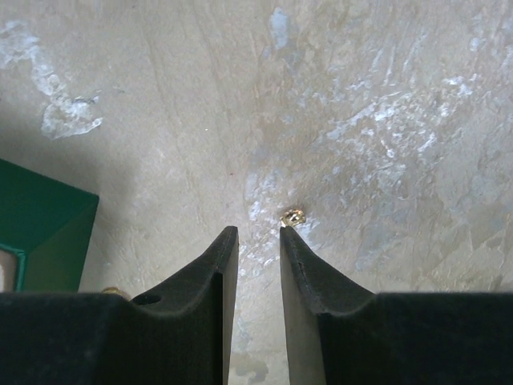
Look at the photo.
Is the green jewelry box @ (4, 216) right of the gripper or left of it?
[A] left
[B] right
A
